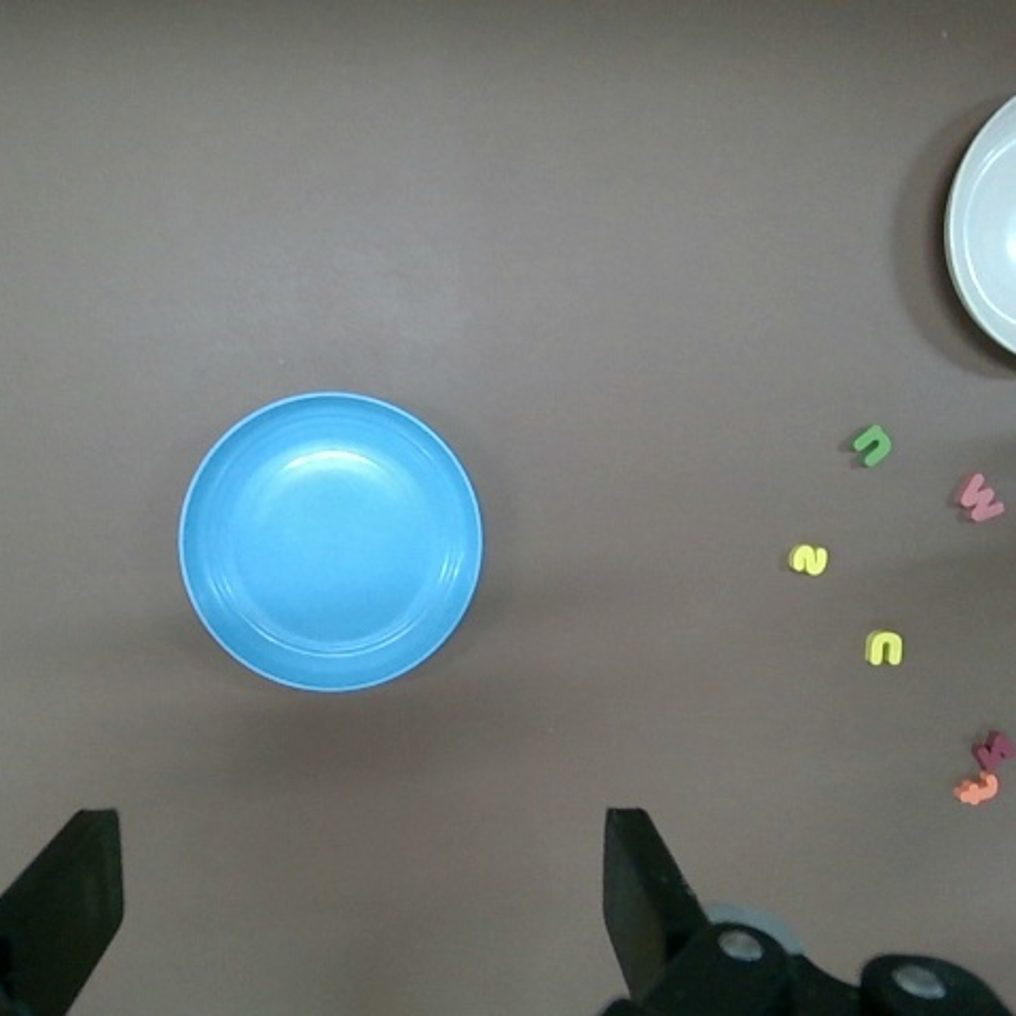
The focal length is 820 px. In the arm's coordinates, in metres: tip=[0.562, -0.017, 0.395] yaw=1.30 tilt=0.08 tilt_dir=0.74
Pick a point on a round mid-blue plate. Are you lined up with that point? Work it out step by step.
Round mid-blue plate: at (333, 517)
Spot straight below the gripper: (365, 535)
Gap right in the image ≈ -0.021 m
Gap up in the image ≈ 0.013 m
Image right, in the arm's axes = (cos(yaw), sin(yaw)) = (cos(1.30), sin(1.30)) = (0.267, 0.964)
Image up, in the arm's axes = (-sin(yaw), cos(yaw)) = (-0.964, 0.267)
Move = gap right × image right + gap up × image up = -0.021 × (0.267, 0.964) + 0.013 × (-0.964, 0.267) = (-0.018, -0.017) m
Target = tip + move = (0.562, -0.017) + (-0.018, -0.017) = (0.544, -0.034) m
Distance to move = √((-0.018)² + (-0.017)²) = 0.025 m
Lined up (within 0.02 m)? 0.025 ≥ 0.02, so no
